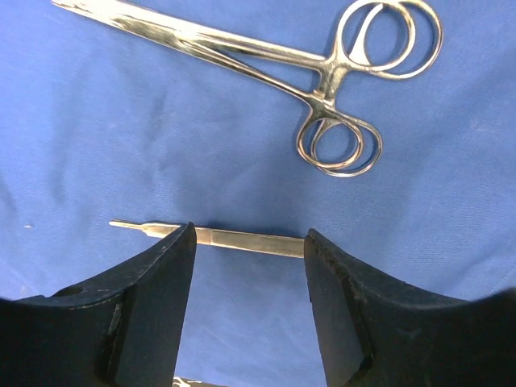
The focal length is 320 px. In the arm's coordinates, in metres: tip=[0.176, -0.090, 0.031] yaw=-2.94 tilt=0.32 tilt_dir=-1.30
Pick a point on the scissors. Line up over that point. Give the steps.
Scissors: at (206, 43)
Where the gripper would land: (249, 218)
Error right in the picture: about -0.015 m
Error up in the picture: about 0.081 m
Picture right, in the arm's axes = (cos(yaw), sin(yaw)) = (cos(-2.94), sin(-2.94)) = (-0.980, -0.200)
Picture up, in the arm's axes = (-sin(yaw), cos(yaw)) = (0.200, -0.980)
Move = error right * picture right + error up * picture up = -0.015 * (-0.980, -0.200) + 0.081 * (0.200, -0.980) = (0.031, -0.076) m
New position = tip + move = (0.176, -0.090) + (0.031, -0.076) = (0.207, -0.166) m
Length of the move = sqrt(0.031^2 + (-0.076)^2) = 0.082 m
Lined up before the move (within 0.02 m)? 0.082 >= 0.02, so no
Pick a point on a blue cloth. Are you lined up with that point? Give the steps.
Blue cloth: at (122, 126)
Where the gripper would land: (249, 218)
Error right in the picture: about -0.056 m
Error up in the picture: about 0.047 m
Picture right, in the arm's axes = (cos(yaw), sin(yaw)) = (cos(-2.94), sin(-2.94)) = (-0.980, -0.200)
Picture up, in the arm's axes = (-sin(yaw), cos(yaw)) = (0.200, -0.980)
Move = error right * picture right + error up * picture up = -0.056 * (-0.980, -0.200) + 0.047 * (0.200, -0.980) = (0.064, -0.035) m
New position = tip + move = (0.176, -0.090) + (0.064, -0.035) = (0.240, -0.125) m
Length of the move = sqrt(0.064^2 + (-0.035)^2) = 0.073 m
Lined up (within 0.02 m)? 0.073 >= 0.02, so no
